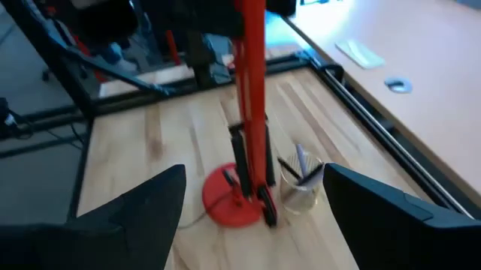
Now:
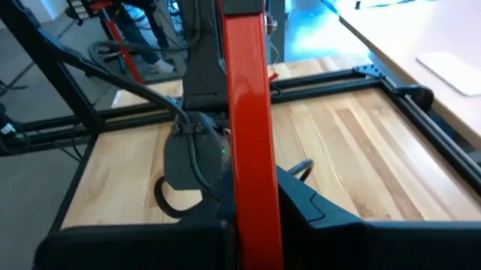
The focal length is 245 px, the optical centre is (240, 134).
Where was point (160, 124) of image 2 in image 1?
[145, 106]
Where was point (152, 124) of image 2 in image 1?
[138, 106]
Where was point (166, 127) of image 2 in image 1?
[151, 108]
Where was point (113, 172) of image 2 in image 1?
[115, 142]
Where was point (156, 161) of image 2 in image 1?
[148, 133]
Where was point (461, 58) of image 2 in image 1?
[363, 43]
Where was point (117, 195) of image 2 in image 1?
[122, 157]
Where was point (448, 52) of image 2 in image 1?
[355, 39]
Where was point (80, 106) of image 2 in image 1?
[78, 96]
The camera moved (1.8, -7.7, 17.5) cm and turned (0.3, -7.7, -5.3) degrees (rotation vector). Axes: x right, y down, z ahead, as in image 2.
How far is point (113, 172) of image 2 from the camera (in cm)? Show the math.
In image 1: (115, 142)
Lens distortion: small
With the camera's turn undone = (115, 142) rotated by (-0.3, 7.7, 5.3) degrees = (154, 133)
Shift in x = 154 − 113 = 41 px
Pixels from centre = 154 − 240 = -86 px
Depth = (focal length × move right − pixels from centre × move ahead) / shift = (245 × 1.8 − (-86) × 17.5) / 41 = (441 − (-1505)) / 41 = 1946 / 41 = 47.5 cm
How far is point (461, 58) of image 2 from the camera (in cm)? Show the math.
In image 1: (363, 43)
Lens distortion: small
With the camera's turn undone = (363, 43) rotated by (-0.3, 7.7, 5.3) degrees = (416, 51)
Shift in x = 416 − 461 = -45 px
Pixels from centre = 416 − 240 = 176 px
Depth = (focal length × move right − pixels from centre × move ahead) / shift = (245 × 1.8 − 176 × 17.5) / (-45) = (441 − 3080) / (-45) = -2639 / (-45) = 58.6 cm
